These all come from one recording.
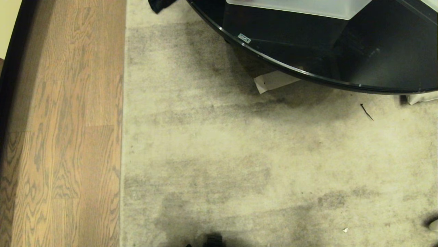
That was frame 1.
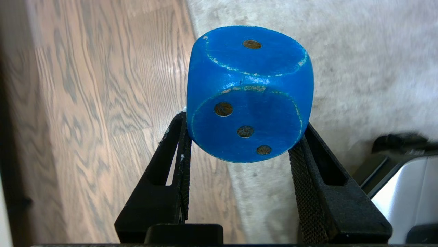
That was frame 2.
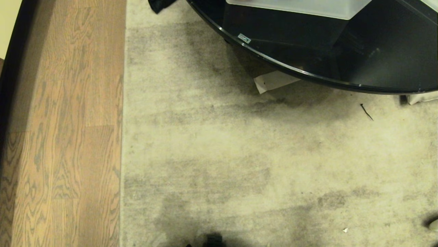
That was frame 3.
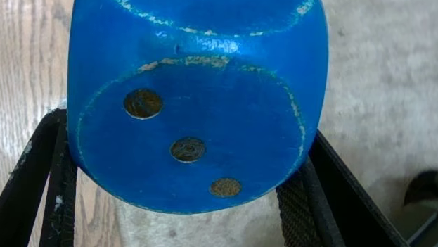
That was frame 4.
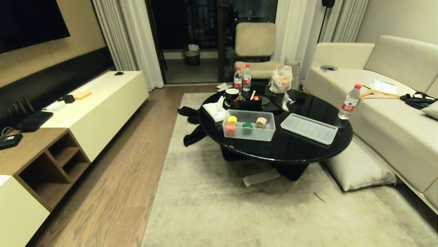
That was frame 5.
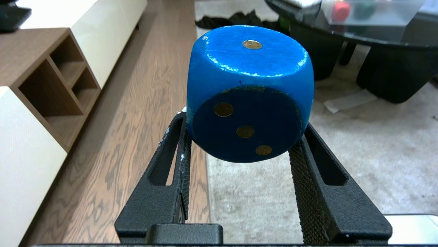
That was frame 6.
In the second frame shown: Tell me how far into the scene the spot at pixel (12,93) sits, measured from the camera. 625 millimetres
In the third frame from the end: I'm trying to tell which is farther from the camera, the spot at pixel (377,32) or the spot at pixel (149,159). the spot at pixel (377,32)
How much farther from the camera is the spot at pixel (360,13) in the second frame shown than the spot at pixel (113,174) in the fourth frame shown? 421 millimetres
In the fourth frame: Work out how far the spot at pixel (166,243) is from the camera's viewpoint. 557 millimetres
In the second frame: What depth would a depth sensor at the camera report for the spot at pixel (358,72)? 532 millimetres
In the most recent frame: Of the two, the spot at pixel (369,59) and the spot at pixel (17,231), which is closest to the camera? the spot at pixel (17,231)
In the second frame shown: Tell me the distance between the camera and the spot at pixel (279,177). 552 millimetres
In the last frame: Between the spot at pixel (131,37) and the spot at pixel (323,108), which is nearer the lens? the spot at pixel (323,108)
